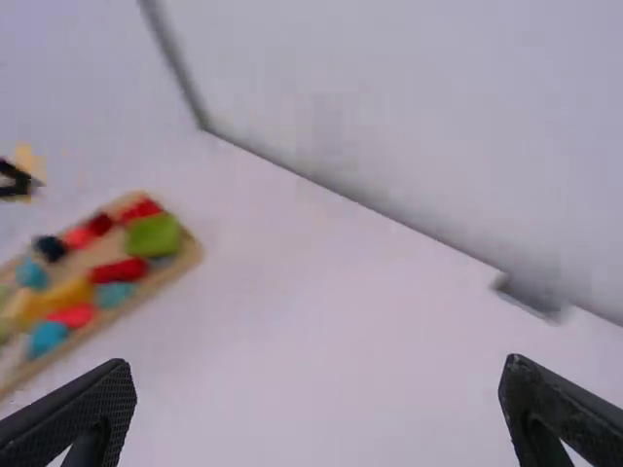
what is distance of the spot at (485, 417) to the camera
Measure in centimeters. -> About 30.2 centimeters from the camera.
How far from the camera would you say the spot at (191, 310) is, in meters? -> Looks like 0.461 meters.
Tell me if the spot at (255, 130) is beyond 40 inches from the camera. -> no
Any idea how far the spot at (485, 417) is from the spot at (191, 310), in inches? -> Roughly 13.0 inches in a straight line.
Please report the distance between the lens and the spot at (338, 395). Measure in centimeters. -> The camera is 34.3 centimeters from the spot at (338, 395).
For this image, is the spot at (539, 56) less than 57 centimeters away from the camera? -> yes
